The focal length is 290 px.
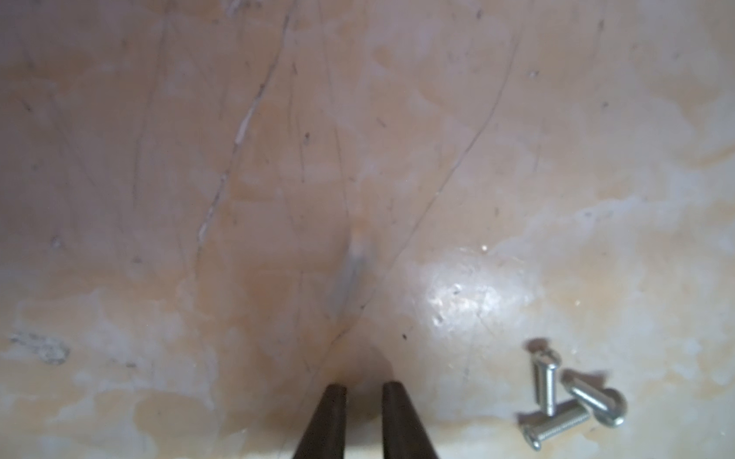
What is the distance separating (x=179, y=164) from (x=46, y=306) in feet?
0.192

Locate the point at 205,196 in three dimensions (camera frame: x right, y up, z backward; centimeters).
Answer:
(-4.6, 0.9, -8.2)

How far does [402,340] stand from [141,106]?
9.7cm

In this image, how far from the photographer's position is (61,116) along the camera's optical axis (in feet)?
0.248

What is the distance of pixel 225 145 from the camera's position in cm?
8.0

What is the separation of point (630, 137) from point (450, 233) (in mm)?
57

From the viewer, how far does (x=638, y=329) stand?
0.099 m

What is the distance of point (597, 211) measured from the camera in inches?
3.56

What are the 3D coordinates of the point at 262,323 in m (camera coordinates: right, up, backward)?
(-0.033, -0.028, -0.090)

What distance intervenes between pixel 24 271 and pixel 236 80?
8.1cm

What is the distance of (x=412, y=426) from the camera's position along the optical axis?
74 millimetres

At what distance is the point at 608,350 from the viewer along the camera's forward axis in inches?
3.93

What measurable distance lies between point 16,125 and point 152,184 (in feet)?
0.117

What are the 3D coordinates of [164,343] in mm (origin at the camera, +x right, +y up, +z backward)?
(-64, -33, -89)

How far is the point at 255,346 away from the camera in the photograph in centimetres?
9.1

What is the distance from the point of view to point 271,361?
0.304 ft

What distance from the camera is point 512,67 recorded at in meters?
0.081

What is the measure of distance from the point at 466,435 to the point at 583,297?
5.9 cm
